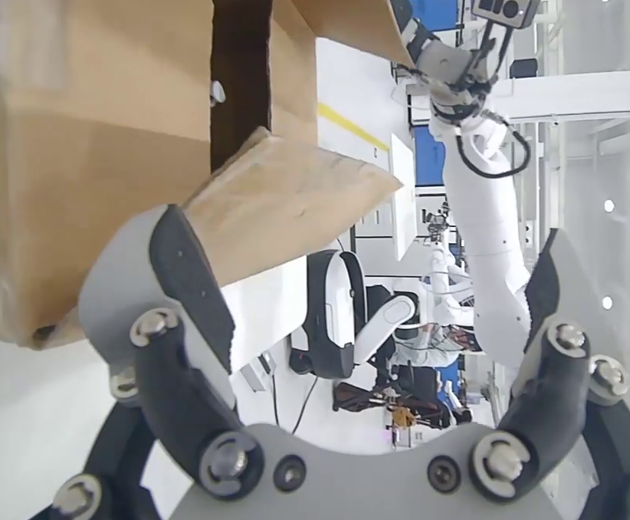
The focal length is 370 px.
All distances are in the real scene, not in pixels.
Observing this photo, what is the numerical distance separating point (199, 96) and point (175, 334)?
0.189 m

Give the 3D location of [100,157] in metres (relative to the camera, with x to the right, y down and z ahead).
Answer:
(-0.094, -0.045, 0.167)

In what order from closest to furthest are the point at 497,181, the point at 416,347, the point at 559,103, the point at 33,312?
the point at 33,312 → the point at 497,181 → the point at 416,347 → the point at 559,103

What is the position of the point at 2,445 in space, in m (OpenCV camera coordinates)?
(-0.223, 0.133, 0.294)

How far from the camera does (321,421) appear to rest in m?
2.659

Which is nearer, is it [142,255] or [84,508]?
[84,508]

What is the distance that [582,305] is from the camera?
0.084 meters

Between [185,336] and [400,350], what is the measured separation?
8.589 feet

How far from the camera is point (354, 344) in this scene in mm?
2170

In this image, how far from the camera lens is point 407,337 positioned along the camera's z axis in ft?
7.023

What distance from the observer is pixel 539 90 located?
15.039 ft

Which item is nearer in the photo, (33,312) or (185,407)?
(185,407)

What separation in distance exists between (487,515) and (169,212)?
10.0 cm

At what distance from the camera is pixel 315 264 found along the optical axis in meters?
2.102

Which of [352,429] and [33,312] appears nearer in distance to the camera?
[33,312]

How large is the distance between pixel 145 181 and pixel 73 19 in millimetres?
74

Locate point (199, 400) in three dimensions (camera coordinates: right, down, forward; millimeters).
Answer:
(-23, 28, 79)

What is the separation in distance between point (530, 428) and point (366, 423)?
4.013 meters

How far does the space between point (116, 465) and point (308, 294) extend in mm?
1975

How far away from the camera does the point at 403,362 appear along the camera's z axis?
8.438ft

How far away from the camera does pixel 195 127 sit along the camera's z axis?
225 millimetres

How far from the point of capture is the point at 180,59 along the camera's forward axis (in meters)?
0.208

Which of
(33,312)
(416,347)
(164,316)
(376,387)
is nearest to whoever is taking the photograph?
(164,316)
